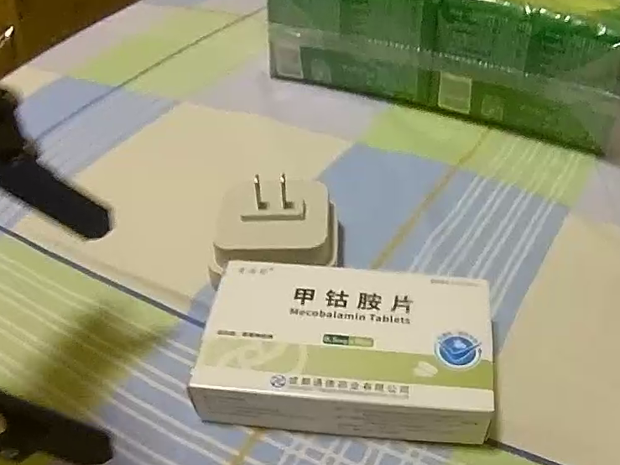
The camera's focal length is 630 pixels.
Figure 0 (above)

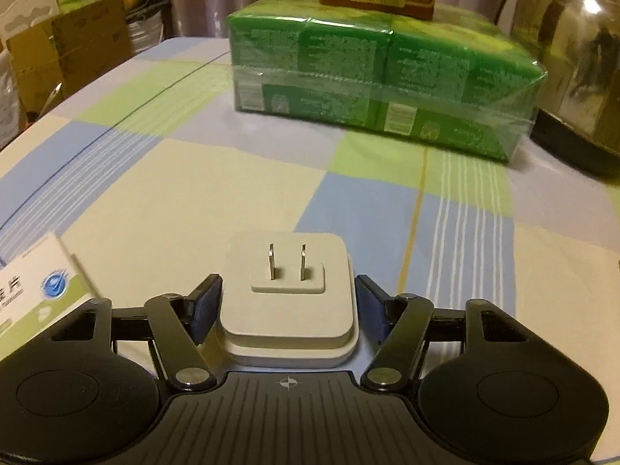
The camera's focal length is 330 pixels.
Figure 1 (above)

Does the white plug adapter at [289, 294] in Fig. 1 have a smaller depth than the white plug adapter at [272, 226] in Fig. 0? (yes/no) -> yes
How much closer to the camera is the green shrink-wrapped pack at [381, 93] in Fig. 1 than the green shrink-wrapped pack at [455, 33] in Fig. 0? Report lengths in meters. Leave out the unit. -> 0.137
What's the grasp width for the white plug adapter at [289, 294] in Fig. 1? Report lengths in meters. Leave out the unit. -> 0.050
